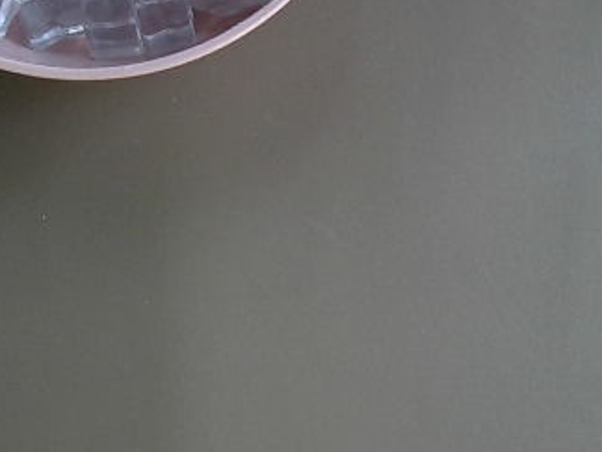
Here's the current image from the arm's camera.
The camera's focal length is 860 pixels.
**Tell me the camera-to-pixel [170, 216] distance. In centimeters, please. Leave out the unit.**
36.8

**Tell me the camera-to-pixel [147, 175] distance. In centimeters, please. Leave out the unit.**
36.7

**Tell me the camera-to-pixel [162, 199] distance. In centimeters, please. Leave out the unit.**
36.7

